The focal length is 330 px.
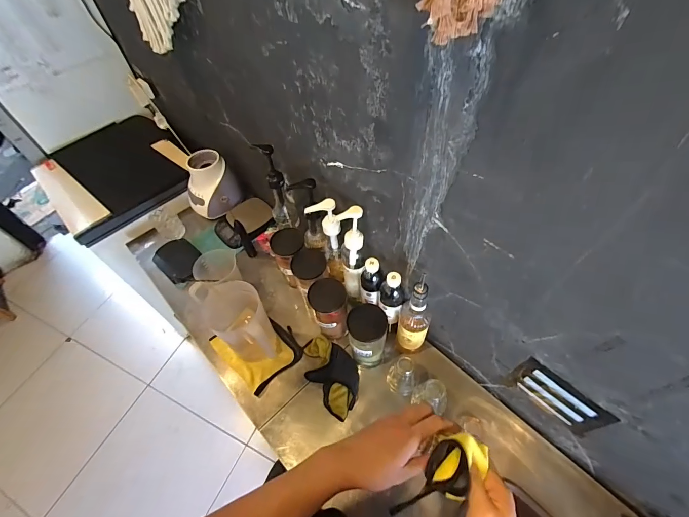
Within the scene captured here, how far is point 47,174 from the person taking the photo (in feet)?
4.123

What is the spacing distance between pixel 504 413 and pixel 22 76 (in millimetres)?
1940

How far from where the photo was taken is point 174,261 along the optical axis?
42.55 inches

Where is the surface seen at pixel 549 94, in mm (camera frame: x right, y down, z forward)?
(204, -164, 333)

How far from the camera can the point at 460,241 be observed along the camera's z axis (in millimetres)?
561

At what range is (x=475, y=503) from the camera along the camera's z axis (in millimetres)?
380

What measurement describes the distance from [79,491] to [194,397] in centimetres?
52.1

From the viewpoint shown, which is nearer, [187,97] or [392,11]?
[392,11]

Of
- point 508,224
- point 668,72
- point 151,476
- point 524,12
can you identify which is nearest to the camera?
point 668,72

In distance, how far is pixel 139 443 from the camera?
1.492 meters

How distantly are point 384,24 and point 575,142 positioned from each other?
0.271 metres

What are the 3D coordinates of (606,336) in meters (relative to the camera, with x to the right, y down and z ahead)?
(0.365, 0.109, 0.466)

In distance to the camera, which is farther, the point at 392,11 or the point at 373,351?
the point at 373,351

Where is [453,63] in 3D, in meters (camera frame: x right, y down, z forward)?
(0.126, -0.227, 0.388)

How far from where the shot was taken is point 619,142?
31.5cm

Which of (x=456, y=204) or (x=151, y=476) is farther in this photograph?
(x=151, y=476)

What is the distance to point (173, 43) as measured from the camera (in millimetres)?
879

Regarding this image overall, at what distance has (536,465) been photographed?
0.703 metres

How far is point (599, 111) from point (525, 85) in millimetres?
74

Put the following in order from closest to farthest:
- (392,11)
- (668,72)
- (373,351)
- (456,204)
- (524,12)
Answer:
(668,72) → (524,12) → (392,11) → (456,204) → (373,351)

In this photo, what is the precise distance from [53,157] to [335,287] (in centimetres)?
145.6

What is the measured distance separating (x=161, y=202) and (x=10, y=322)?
1363 millimetres

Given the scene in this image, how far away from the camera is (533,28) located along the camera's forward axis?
31.0 cm
